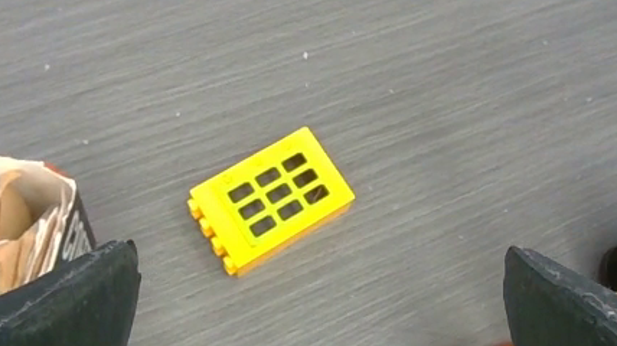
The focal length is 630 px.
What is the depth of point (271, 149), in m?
0.44
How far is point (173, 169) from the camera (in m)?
0.46
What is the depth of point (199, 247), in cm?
44.6
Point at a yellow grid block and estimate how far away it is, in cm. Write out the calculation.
Position in the image: (281, 193)
Edges: (207, 238), (330, 160)
Size in the image = sqrt((330 - 207)**2 + (238 - 160)**2) = 146 px
Actual size ~ 10.2 cm
Distance from the camera = focal length * actual size / size in the image = 630 * 10.2 / 146 = 44.0 cm
